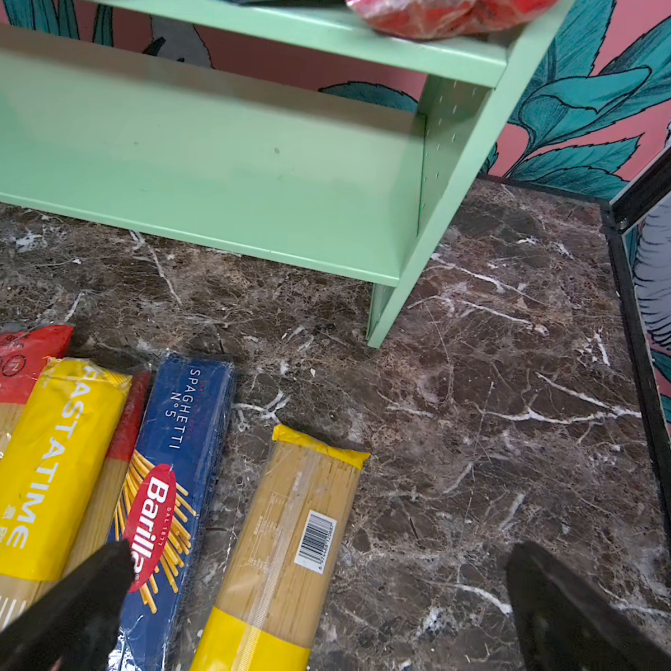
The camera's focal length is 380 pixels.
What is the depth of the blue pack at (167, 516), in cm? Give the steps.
Actual size ≈ 6.6 cm
Opposite edges: (118, 505), (202, 524)
Size in pixels = sqrt((202 - 118)^2 + (524 - 505)^2) = 86 px
Depth = focal length * actual size / size in pixels = 380 * 6.6 / 86 = 29.2 cm
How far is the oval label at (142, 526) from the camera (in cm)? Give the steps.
Actual size ≈ 3.2 cm
Opposite edges: (127, 522), (168, 534)
Size in pixels = sqrt((168 - 127)^2 + (534 - 522)^2) = 43 px
Depth = focal length * actual size / size in pixels = 380 * 3.2 / 43 = 28.3 cm
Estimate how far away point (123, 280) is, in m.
0.42
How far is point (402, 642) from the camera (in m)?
0.31
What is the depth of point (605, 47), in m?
0.42
